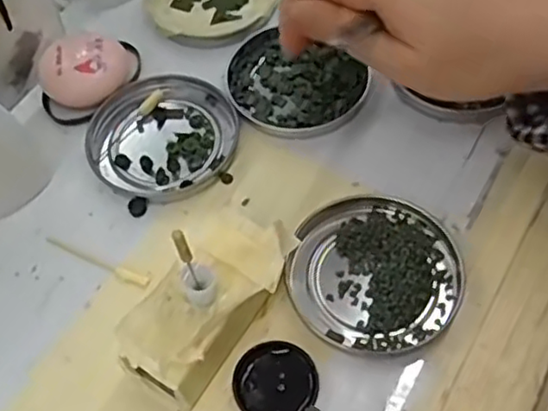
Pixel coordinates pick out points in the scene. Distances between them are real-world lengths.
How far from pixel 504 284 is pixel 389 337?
0.197ft

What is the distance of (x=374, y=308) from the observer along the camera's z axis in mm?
305

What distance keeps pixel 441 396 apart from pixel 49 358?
17.3 cm

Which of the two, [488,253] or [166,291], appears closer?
[166,291]

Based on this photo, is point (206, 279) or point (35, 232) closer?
point (206, 279)

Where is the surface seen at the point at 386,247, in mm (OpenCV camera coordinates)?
(53, 20, 318)

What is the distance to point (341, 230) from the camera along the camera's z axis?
0.329 metres

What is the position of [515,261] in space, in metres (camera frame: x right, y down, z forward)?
(0.113, 0.026, 0.315)

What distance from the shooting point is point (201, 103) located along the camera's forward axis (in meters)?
0.373

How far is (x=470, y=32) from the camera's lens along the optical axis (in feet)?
0.899

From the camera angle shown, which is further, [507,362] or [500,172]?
[500,172]

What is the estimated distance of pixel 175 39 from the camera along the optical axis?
1.310 ft

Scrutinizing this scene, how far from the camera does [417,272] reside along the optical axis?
308mm

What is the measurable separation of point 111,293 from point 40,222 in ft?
0.187

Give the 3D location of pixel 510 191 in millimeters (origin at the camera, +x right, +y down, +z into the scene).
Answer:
(116, -7, 331)

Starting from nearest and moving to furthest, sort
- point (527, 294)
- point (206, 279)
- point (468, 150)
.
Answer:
point (206, 279), point (527, 294), point (468, 150)

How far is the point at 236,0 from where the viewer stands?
16.50 inches

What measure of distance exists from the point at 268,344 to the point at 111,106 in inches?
6.46

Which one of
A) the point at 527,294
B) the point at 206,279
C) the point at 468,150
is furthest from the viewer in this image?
the point at 468,150

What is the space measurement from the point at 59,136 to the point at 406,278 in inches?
8.01

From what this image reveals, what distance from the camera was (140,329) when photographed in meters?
0.267

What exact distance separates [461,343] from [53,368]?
0.181 meters

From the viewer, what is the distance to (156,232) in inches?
13.11
